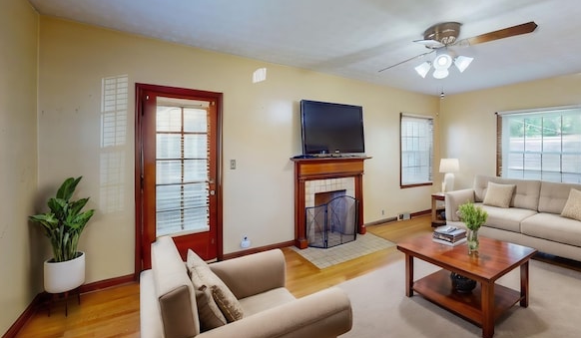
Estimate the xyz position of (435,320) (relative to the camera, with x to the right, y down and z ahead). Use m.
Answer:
(1.17, 1.23, 2.19)

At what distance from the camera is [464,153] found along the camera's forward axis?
219 inches

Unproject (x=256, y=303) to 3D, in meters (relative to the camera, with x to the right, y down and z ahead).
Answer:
(-0.23, 0.87, 1.69)

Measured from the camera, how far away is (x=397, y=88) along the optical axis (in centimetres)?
514

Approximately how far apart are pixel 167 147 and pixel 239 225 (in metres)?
1.32

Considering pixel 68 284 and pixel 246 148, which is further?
pixel 246 148

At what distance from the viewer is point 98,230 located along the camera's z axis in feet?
8.42

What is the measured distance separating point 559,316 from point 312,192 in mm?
2689

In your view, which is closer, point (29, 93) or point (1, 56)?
point (1, 56)

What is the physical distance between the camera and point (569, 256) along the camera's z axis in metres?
3.15

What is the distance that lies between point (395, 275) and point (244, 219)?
1.91m

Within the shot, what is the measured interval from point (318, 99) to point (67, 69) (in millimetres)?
3077

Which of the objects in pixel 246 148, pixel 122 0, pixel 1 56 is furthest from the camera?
pixel 246 148

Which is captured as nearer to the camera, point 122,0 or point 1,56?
point 1,56

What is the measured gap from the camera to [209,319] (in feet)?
3.92

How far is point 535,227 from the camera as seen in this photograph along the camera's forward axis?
3.39 metres

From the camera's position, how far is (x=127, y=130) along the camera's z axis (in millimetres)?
2678

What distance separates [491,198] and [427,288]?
2.53 metres

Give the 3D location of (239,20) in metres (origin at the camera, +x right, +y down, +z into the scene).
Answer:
(-0.49, -1.39, 2.46)

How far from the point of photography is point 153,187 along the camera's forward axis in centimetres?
284

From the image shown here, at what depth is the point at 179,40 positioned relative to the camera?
2.86m

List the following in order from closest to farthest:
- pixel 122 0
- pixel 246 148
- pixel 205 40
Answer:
1. pixel 122 0
2. pixel 205 40
3. pixel 246 148

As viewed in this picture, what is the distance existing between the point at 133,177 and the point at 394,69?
3.77 metres
